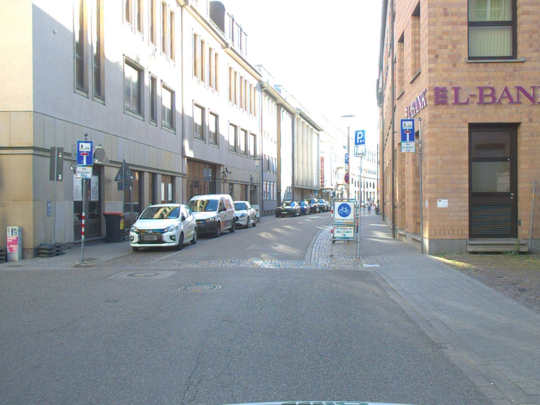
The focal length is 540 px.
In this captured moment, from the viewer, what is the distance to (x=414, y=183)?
17.9 metres

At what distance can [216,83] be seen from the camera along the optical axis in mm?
37712

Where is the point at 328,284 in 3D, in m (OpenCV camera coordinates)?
(1.07, 1.44, 10.03)

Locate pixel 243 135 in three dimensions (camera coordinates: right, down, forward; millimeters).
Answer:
(-2177, -5254, 45041)

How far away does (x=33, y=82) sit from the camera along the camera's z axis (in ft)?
51.9

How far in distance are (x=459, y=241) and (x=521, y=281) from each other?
5.42m

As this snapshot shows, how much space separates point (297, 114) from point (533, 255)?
5398cm

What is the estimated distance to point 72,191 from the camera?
1806 centimetres

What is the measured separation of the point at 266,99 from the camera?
52675mm

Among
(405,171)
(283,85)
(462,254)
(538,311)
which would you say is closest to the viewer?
(538,311)

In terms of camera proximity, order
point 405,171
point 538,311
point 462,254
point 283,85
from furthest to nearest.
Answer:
point 283,85 > point 405,171 > point 462,254 > point 538,311

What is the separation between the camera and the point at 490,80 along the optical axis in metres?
15.1

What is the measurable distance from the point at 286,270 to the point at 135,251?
7.89m

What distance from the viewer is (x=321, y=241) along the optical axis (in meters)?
20.3

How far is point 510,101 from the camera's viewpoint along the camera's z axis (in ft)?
49.4

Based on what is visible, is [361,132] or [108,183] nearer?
[361,132]

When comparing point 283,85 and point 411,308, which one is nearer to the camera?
point 411,308

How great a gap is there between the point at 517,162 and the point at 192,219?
11158 mm

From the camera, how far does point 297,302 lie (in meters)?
8.19

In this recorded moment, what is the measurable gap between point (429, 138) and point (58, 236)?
11555mm

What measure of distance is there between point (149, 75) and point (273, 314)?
20.0m

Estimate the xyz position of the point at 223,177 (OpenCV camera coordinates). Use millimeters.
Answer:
(-3315, -1741, 39211)

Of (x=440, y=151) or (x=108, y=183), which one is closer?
(x=440, y=151)
